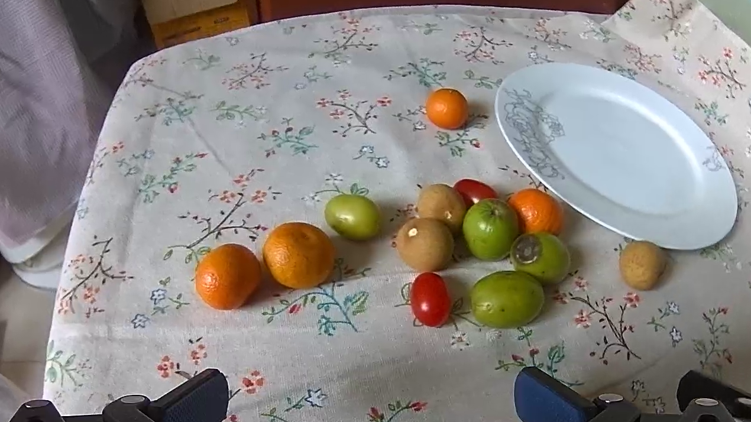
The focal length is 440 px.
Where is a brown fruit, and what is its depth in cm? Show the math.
Position in the image: (425, 243)
Endpoints: (396, 244), (453, 244)
Span in the image = 453 − 396 = 57 px
True span ≈ 2.8 cm
Distance = focal length × true span / span in the image = 440 × 2.8 / 57 = 21.6 cm
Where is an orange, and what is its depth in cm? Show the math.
Position in the image: (297, 250)
Endpoints: (262, 255), (334, 255)
Span in the image = 334 − 262 = 72 px
True span ≈ 3.5 cm
Distance = focal length × true span / span in the image = 440 × 3.5 / 72 = 21.4 cm
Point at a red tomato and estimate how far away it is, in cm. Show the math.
Position in the image: (429, 291)
Endpoints: (424, 273), (435, 327)
Span in the image = √((435 − 424)² + (327 − 273)²) = 55 px
True span ≈ 2.6 cm
Distance = focal length × true span / span in the image = 440 × 2.6 / 55 = 20.8 cm
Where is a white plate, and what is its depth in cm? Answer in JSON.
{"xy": [606, 144], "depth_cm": 28.8}
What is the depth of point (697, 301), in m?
0.215
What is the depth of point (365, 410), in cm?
18.6
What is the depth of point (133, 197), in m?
0.258
